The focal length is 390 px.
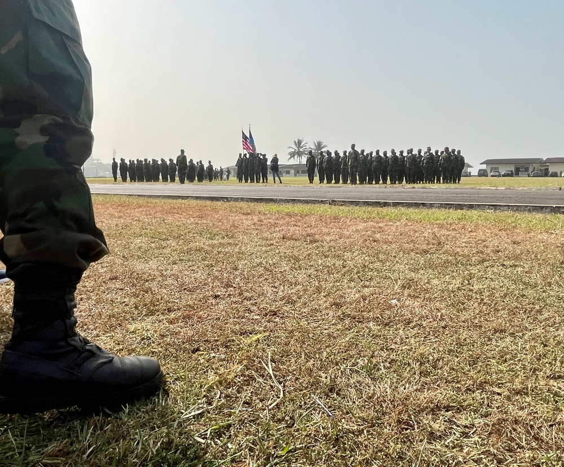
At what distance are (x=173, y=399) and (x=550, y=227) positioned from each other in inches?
164

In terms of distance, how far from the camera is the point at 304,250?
297 cm

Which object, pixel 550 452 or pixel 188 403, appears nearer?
pixel 550 452

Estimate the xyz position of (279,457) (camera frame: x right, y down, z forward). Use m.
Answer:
(-0.01, 0.50, 0.87)

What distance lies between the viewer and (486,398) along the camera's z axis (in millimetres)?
1062

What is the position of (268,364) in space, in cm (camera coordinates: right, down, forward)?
(-4, 42, 127)

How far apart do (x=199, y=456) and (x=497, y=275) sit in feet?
6.44

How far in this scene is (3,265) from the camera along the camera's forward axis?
2705mm

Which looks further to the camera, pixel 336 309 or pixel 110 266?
pixel 110 266

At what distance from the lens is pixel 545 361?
1.25 meters

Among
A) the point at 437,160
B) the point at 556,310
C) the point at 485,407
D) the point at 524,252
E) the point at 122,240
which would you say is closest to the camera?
the point at 485,407

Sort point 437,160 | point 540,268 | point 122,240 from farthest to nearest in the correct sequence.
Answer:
point 437,160 > point 122,240 > point 540,268

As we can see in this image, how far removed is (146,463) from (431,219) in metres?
4.50

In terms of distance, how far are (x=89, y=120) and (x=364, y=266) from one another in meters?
1.79

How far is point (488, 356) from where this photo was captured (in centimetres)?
129

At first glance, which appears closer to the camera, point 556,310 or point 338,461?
point 338,461

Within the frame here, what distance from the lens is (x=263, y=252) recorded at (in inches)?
116

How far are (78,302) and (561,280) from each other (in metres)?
2.45

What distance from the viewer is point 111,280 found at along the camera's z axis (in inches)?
86.4

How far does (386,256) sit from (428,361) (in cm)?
156

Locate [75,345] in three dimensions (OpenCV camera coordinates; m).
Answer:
(-0.55, 0.30, 1.05)

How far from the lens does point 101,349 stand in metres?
1.13

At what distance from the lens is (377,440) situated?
0.91 meters
